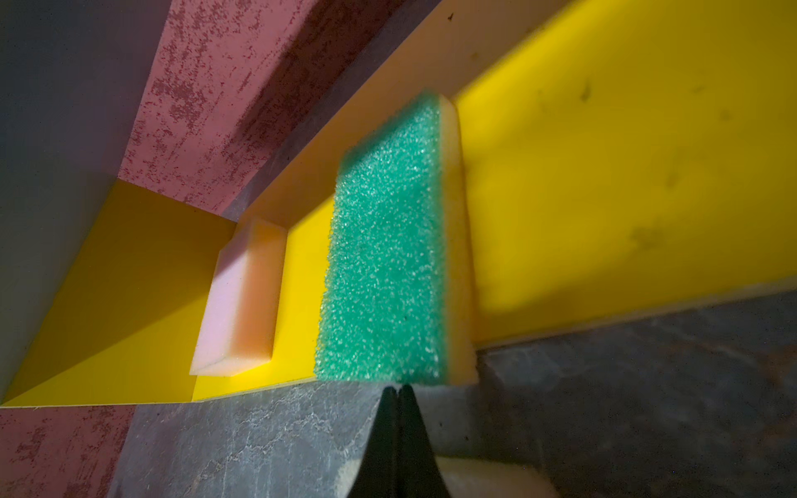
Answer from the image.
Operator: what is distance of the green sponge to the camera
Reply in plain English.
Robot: It's about 10.3 cm away.
